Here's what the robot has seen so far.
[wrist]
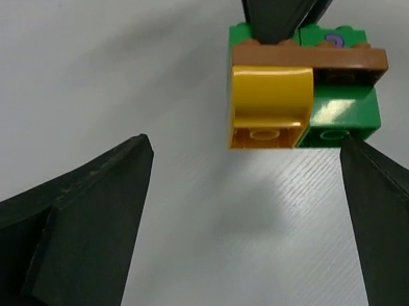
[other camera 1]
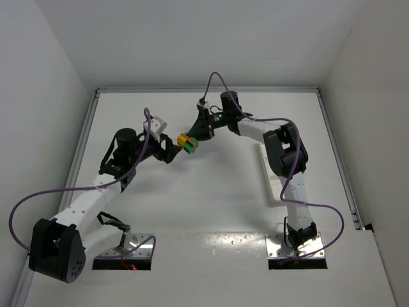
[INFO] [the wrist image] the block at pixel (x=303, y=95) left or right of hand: right
